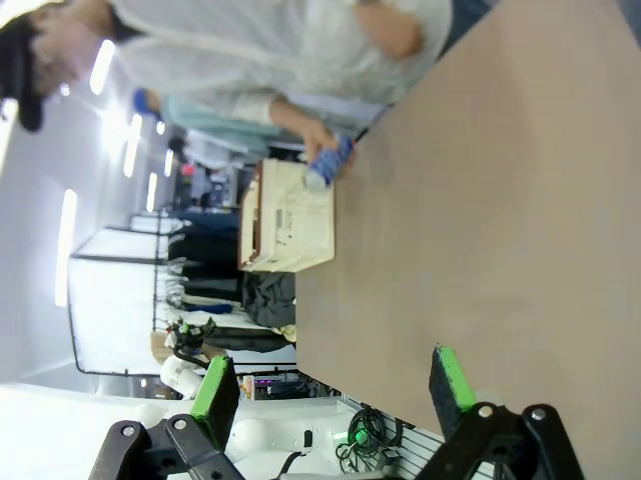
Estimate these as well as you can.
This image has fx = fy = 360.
Q: From the camera, how far is the spot at pixel [187, 186]? Give it in feet.
A: 11.1 feet.
Q: Checking: how far is the spot at pixel [197, 350] from my camera right now? Give it in feet.
A: 4.0 feet.
Q: So which is further, the spot at pixel [273, 192] or the spot at pixel [602, 436]?
A: The spot at pixel [273, 192].
Q: How distant is the spot at pixel [273, 192] from the spot at pixel [197, 350]? Give it in feet.
A: 2.2 feet.
